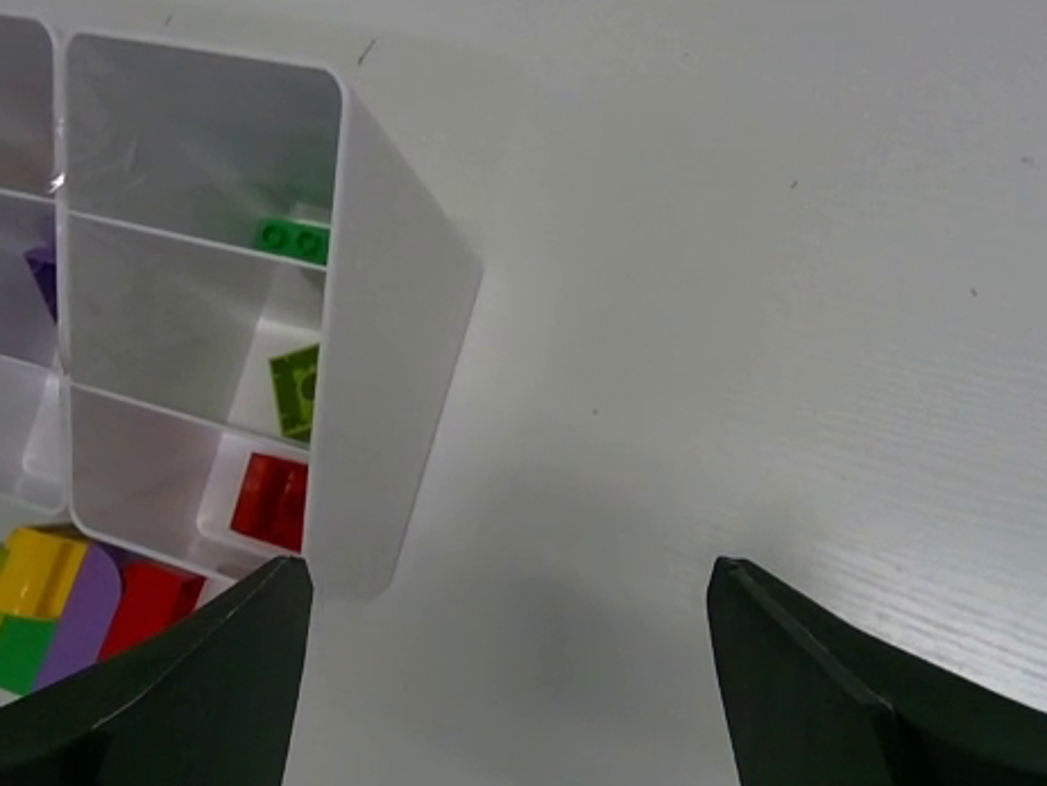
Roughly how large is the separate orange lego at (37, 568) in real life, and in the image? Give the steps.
True size: about 3.3 cm
Opposite edges: (19, 617), (52, 532)
Size in pixels = sqrt((52 - 19)^2 + (617 - 532)^2) = 91 px
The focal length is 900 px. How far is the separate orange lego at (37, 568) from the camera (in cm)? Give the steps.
Distance from the camera = focal length * true size / size in pixels = 900 * 3.3 / 91 = 32.6 cm
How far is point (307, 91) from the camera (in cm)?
24.6
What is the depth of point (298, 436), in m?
0.337
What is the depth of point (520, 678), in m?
0.325
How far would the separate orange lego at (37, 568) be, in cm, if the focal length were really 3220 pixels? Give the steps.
Distance from the camera = focal length * true size / size in pixels = 3220 * 3.3 / 91 = 116.8 cm
